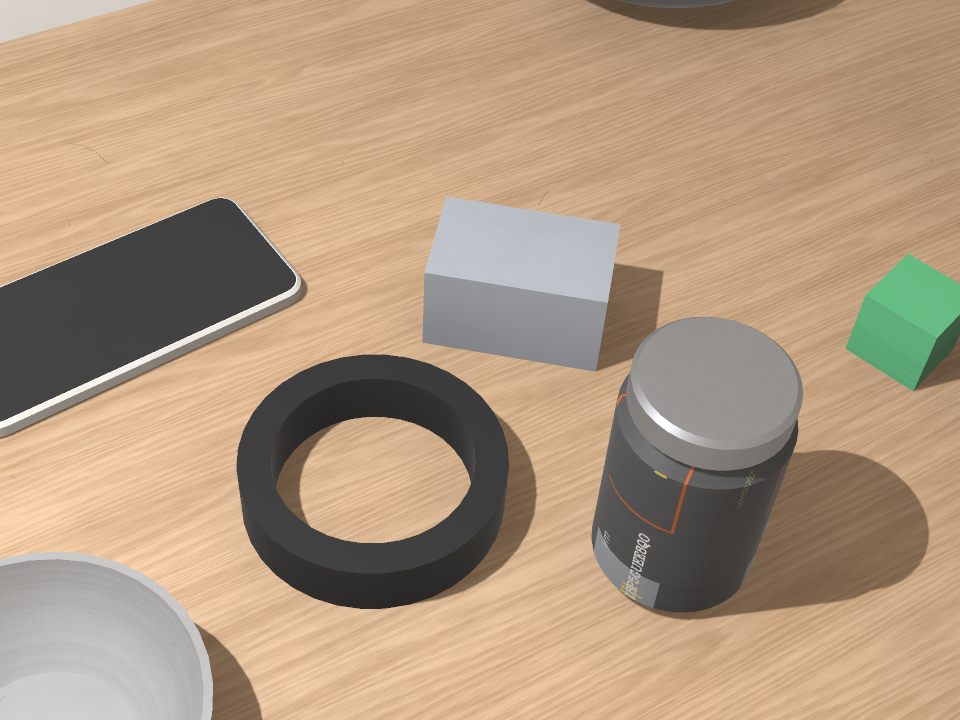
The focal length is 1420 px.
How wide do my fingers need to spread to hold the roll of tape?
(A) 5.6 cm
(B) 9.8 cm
B
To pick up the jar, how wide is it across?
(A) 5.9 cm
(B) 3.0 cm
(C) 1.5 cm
A
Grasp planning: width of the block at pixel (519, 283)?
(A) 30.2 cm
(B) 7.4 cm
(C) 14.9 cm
B
